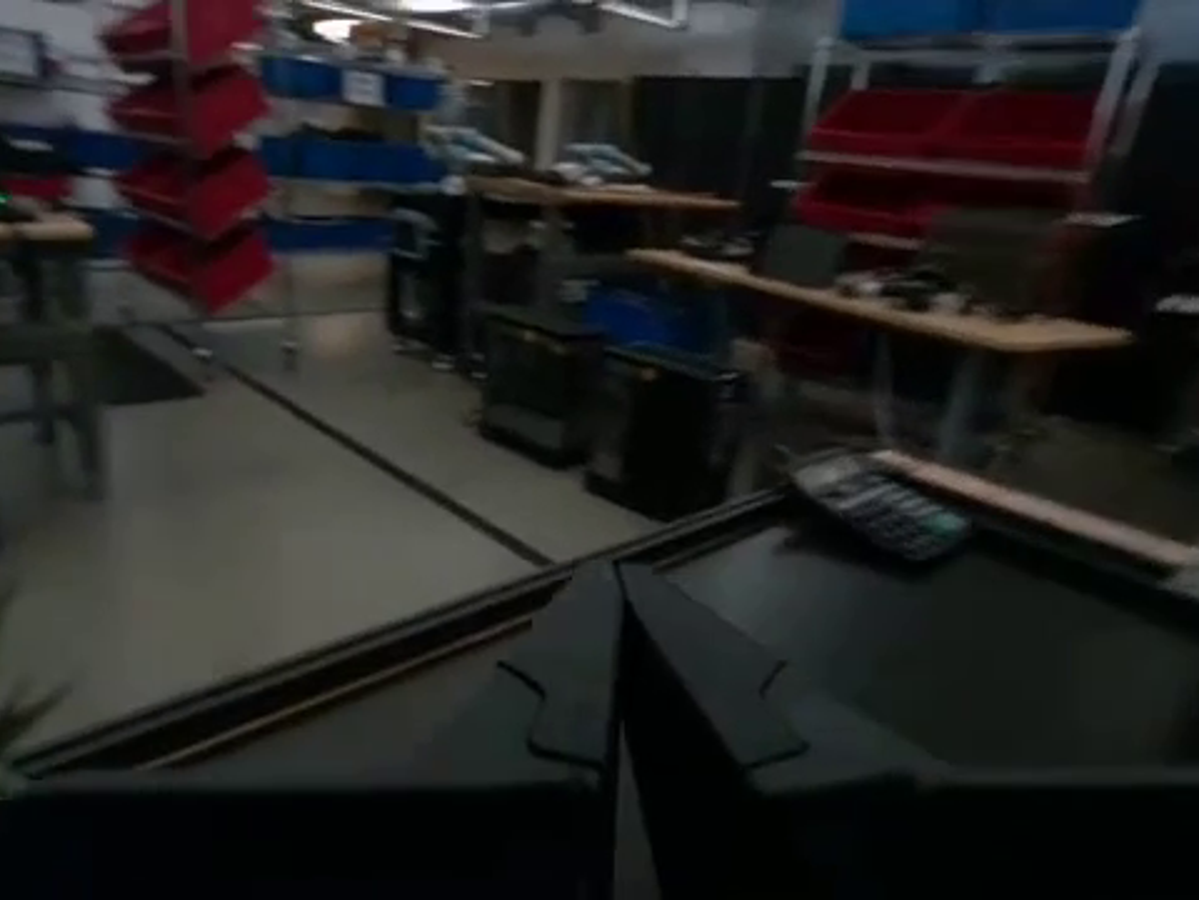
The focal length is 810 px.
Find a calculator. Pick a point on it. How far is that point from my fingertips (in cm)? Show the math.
Where the fingertips would meet: at (612, 598), depth ≈ 11.0 cm
Calculator: at (875, 503), depth ≈ 74.7 cm
Ahead = object depth - fingertip depth = 74.7 - 11.0 = 63.7 cm
Right of the fingertips ≈ 30.3 cm
Down from the fingertips ≈ 2.4 cm
Distance = sqrt(ahead^2 + right^2 + down^2) = sqrt(63.7^2 + 30.3^2 + 2.4^2) = 70.6 cm
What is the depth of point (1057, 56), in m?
3.116
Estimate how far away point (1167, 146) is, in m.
3.085
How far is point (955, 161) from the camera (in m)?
3.199
